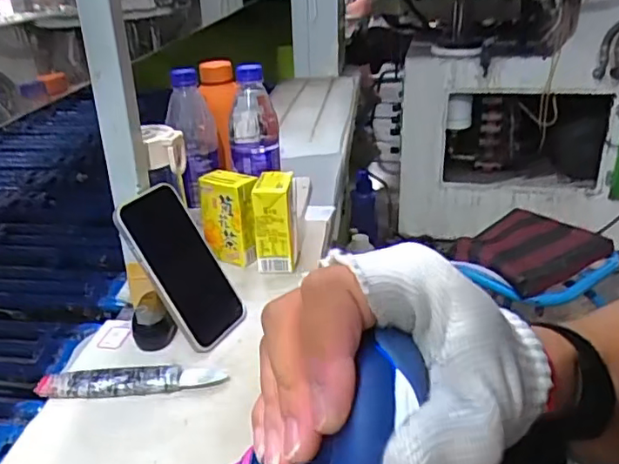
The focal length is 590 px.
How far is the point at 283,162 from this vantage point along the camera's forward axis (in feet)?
3.506

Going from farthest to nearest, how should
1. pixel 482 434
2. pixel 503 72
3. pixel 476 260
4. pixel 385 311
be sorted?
pixel 503 72
pixel 476 260
pixel 385 311
pixel 482 434

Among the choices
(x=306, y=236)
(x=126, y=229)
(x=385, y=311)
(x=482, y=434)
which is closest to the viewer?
(x=482, y=434)

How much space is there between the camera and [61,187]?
1.156m

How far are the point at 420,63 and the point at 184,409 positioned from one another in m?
1.698

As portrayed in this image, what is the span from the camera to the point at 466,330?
22.5cm

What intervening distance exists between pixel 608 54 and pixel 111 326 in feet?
5.598

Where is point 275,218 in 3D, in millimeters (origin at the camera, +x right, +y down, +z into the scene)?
(-38, -16, 656)

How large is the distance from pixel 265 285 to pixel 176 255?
0.439 ft

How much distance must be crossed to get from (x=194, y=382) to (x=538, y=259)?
80.6cm

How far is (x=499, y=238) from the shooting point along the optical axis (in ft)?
3.978

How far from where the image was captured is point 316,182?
0.944m

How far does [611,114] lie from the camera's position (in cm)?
189.3

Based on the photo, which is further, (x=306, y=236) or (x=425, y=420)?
(x=306, y=236)

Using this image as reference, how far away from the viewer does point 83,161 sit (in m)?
1.315

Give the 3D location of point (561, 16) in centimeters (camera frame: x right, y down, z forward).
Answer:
(74.4, -64.1, 177.5)

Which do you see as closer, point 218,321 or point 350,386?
point 350,386

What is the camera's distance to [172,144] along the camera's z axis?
605 mm

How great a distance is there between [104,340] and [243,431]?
7.83 inches

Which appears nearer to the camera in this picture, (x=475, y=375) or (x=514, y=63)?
(x=475, y=375)

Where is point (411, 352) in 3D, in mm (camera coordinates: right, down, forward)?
(38, 44, 221)

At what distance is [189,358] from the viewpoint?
55.9cm

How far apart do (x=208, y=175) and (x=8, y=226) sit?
514 mm
